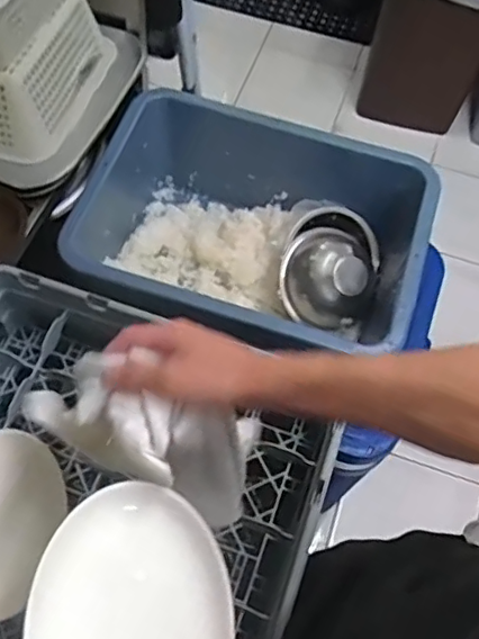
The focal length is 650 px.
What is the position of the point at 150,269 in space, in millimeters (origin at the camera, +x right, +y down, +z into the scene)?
(-160, -84, 1158)

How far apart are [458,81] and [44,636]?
6.368 ft

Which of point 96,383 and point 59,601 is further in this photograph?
point 96,383

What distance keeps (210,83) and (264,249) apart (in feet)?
3.832

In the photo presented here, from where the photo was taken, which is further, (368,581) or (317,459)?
(317,459)

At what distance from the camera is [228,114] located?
1.126m

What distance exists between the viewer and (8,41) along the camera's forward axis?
3.058ft

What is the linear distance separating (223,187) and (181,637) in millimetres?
915

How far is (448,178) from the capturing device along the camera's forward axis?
1938 mm

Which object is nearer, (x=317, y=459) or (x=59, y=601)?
(x=59, y=601)

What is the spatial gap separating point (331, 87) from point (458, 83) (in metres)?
0.363

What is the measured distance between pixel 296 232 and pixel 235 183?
0.611 ft

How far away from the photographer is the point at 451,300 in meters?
1.768

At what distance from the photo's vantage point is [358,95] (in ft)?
6.892

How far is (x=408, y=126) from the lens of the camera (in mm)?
2132

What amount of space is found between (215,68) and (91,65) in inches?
43.31

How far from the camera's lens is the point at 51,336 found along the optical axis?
0.854m

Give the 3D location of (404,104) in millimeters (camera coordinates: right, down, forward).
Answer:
(488, -634, 2067)

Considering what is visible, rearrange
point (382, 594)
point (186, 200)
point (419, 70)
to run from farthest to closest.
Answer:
point (419, 70), point (186, 200), point (382, 594)

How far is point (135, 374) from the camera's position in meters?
0.514

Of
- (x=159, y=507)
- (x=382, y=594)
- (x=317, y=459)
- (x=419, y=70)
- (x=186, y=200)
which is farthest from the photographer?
(x=419, y=70)

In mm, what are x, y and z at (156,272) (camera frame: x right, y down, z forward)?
(-149, -78, 1162)

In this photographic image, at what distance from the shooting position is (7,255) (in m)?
0.939
